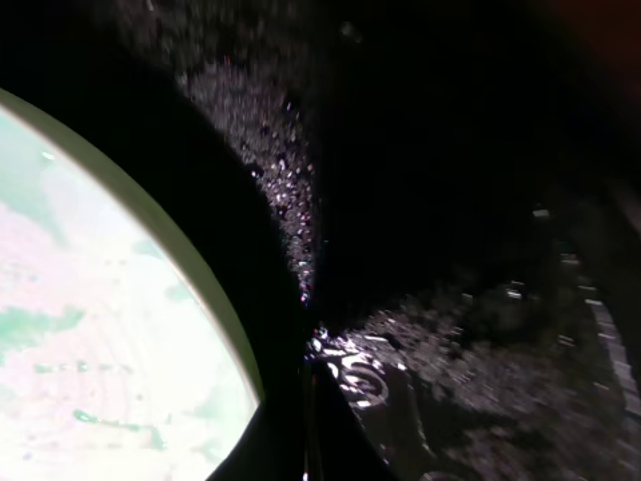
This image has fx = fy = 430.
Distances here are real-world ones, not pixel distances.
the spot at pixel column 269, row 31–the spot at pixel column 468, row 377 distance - 9 centimeters
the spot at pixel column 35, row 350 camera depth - 11 centimeters
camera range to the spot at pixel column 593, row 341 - 9 centimeters
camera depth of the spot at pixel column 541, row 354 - 10 centimeters
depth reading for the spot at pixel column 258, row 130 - 9 centimeters
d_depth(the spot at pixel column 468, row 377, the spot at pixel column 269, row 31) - 2 centimeters
